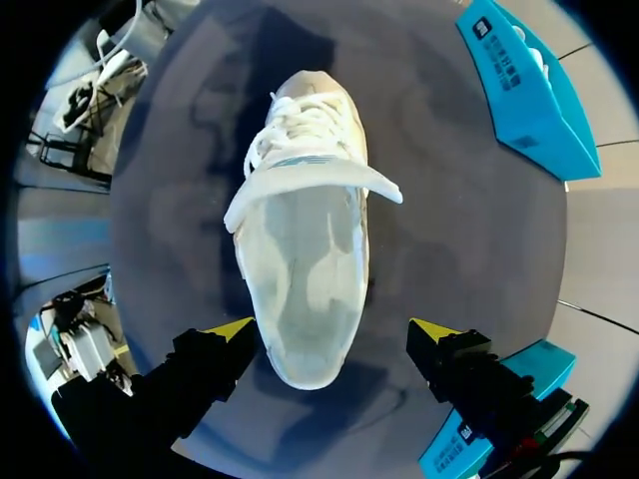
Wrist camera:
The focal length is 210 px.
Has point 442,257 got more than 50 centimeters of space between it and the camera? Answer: No.
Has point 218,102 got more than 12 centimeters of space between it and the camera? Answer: Yes.
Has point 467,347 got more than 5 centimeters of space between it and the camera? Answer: Yes.
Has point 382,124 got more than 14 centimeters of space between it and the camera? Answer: Yes.
